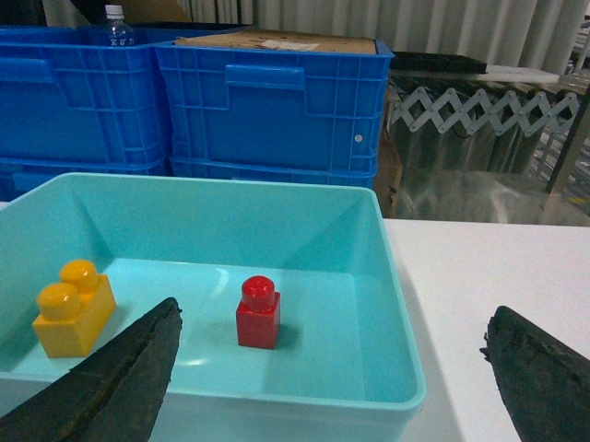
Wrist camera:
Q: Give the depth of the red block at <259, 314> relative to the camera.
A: approx. 28.7 cm
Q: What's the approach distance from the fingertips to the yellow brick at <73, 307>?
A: approx. 13.0 cm
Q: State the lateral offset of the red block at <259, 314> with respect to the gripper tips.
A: left: 4.4 cm
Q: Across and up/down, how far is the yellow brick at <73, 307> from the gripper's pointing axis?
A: left: 18.2 cm, down: 11.7 cm
